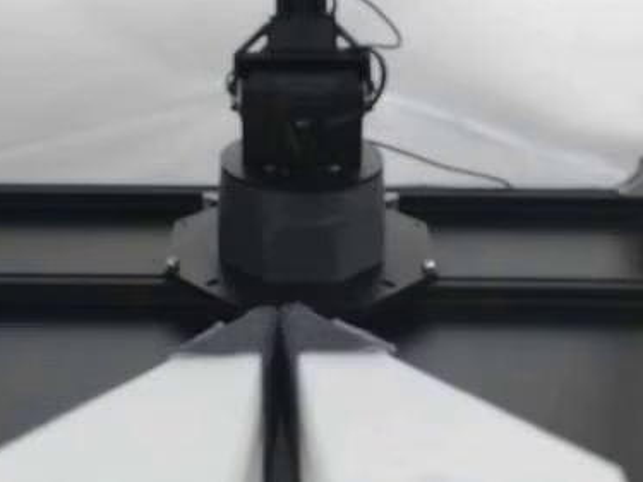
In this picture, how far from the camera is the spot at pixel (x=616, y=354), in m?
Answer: 0.728 meters from the camera.
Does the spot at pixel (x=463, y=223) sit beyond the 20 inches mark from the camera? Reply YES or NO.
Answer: YES
